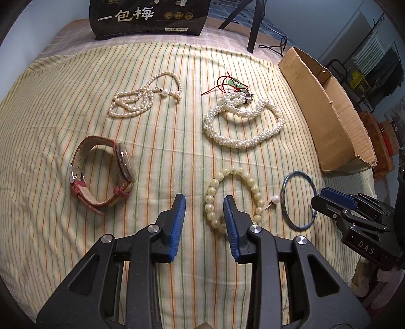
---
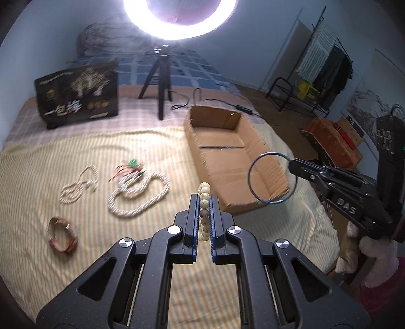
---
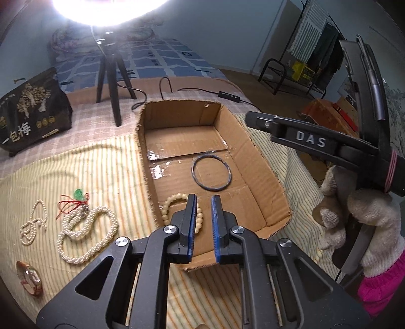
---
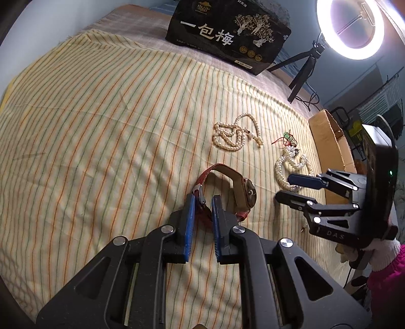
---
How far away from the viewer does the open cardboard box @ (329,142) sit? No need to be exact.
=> 26 cm.
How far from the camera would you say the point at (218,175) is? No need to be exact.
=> 16 cm.
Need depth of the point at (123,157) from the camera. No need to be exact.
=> 12 cm.
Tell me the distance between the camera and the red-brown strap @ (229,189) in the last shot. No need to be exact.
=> 16 cm.
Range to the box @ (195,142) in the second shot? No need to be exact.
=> 29 cm.
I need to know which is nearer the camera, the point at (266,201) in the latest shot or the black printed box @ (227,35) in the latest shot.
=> The point at (266,201) in the latest shot.
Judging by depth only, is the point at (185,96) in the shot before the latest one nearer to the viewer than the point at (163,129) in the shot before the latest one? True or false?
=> False.
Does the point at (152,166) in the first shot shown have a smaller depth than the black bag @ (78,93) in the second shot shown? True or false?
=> True.
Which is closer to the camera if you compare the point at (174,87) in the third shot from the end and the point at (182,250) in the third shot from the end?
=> The point at (182,250) in the third shot from the end.
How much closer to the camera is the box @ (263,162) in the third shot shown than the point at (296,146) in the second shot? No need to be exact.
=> 105 cm.
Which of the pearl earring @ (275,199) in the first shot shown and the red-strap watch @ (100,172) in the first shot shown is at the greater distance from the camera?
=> The pearl earring.
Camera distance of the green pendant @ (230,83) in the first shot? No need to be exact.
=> 20 cm.
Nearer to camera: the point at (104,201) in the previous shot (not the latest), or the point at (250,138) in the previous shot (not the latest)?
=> The point at (104,201) in the previous shot (not the latest).
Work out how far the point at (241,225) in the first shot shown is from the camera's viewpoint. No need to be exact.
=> 8 cm.
